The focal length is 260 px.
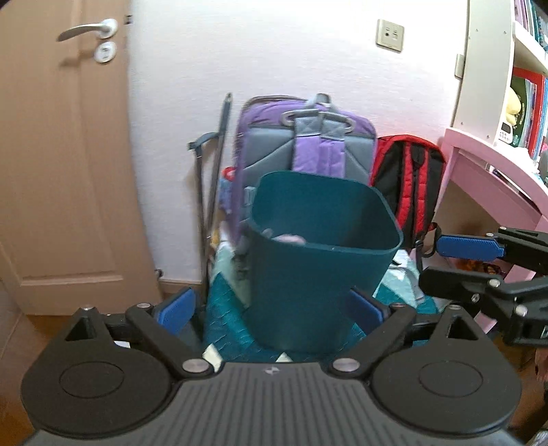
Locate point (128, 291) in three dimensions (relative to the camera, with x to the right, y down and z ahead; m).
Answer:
(-0.541, 0.238, 0.852)

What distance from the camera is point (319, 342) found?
1.495 feet

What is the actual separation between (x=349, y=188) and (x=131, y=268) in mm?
748

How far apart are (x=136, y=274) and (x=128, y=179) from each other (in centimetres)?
36.8

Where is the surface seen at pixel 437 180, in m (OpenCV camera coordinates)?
(0.528, -0.152, 0.676)

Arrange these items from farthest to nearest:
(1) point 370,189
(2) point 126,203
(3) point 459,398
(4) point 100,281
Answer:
(4) point 100,281 > (2) point 126,203 > (1) point 370,189 > (3) point 459,398

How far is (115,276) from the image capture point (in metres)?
0.800

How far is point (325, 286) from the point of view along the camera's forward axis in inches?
13.68

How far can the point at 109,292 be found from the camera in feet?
2.712

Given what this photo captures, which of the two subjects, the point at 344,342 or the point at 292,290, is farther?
the point at 344,342

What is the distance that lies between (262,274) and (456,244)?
10.12 inches

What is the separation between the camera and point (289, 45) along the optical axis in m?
0.543

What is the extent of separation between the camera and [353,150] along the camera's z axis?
1.675 ft

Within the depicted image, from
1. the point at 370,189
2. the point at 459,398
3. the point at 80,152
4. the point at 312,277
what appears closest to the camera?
the point at 459,398

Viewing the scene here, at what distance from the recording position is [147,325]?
7.5 cm

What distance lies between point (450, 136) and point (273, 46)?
59.4 cm

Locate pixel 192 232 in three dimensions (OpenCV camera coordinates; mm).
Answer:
(-271, 12, 865)

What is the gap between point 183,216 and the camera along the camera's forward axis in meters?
0.827

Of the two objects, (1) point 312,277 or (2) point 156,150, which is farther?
(2) point 156,150

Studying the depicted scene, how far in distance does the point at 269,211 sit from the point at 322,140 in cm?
17.8

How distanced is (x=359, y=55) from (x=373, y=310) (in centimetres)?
70.8

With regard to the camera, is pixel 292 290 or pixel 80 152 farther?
pixel 80 152

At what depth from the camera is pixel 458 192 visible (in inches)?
31.33
